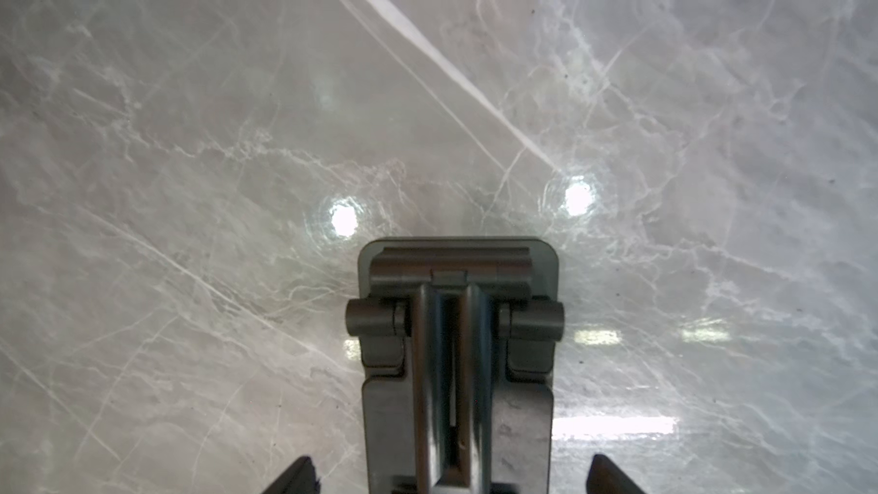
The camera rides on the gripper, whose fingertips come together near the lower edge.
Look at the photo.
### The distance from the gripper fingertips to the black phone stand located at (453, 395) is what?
0.021 m

